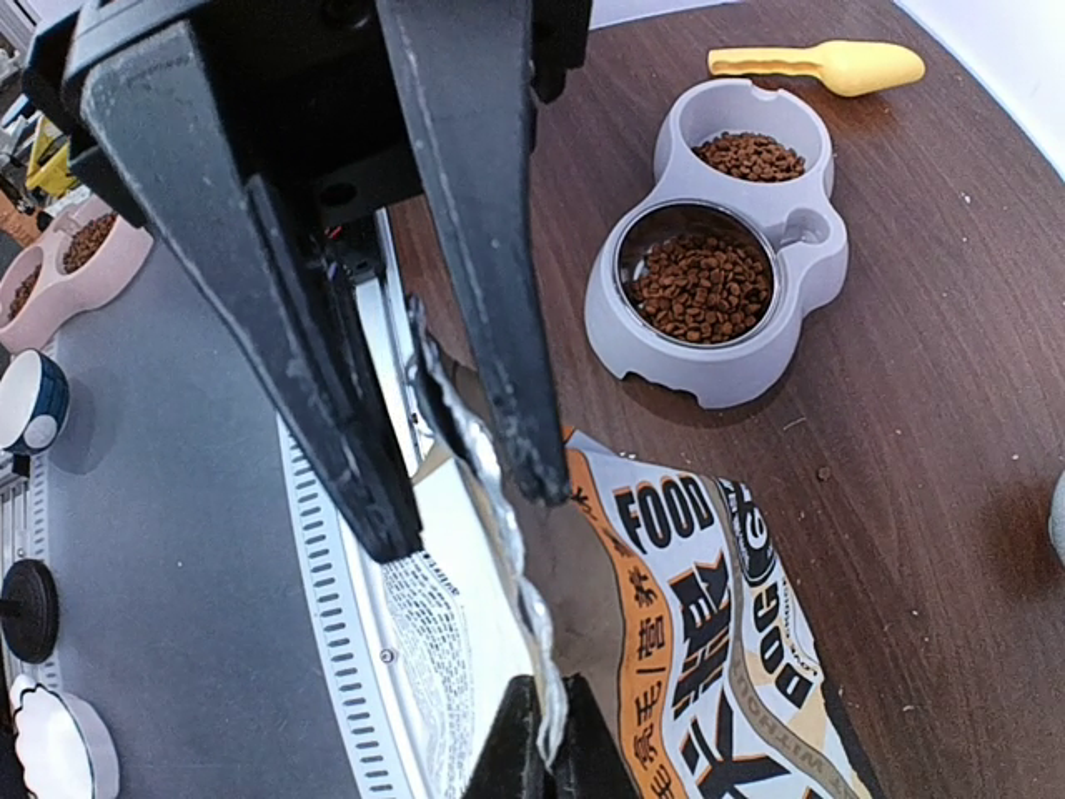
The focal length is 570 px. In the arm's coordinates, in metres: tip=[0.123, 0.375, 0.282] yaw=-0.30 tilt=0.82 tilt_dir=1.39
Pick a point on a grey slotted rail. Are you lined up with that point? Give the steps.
Grey slotted rail: pixel (341, 600)
Going straight down, the gripper lands at: (603, 643)
Offset right in the image: about -0.183 m
Offset up in the image: about 0.027 m
Image right, in the arm's axes = (cos(yaw), sin(yaw)) = (cos(-0.30), sin(-0.30)) = (0.955, -0.296)
Image up, in the arm's axes = (-sin(yaw), cos(yaw)) = (0.296, 0.955)
Move = offset right * image right + offset up * image up = -0.183 * (0.955, -0.296) + 0.027 * (0.296, 0.955) = (-0.167, 0.080) m
New position = tip + move = (0.123, 0.375) + (-0.167, 0.080) = (-0.044, 0.455) m
Distance to move = sqrt((-0.167)^2 + 0.080^2) = 0.185 m
Lined up (within 0.02 m)? 0.185 >= 0.02, so no
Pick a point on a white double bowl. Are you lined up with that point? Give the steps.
White double bowl: pixel (666, 358)
Going straight down, the gripper lands at: (603, 643)
Offset right in the image: about 0.049 m
Offset up in the image: about 0.173 m
Image right, in the arm's axes = (cos(yaw), sin(yaw)) = (cos(-0.30), sin(-0.30)) = (0.955, -0.296)
Image up, in the arm's axes = (-sin(yaw), cos(yaw)) = (0.296, 0.955)
Move = offset right * image right + offset up * image up = 0.049 * (0.955, -0.296) + 0.173 * (0.296, 0.955) = (0.098, 0.151) m
New position = tip + move = (0.123, 0.375) + (0.098, 0.151) = (0.221, 0.526) m
Distance to move = sqrt(0.098^2 + 0.151^2) = 0.180 m
Lined up (within 0.02 m)? 0.180 >= 0.02, so no
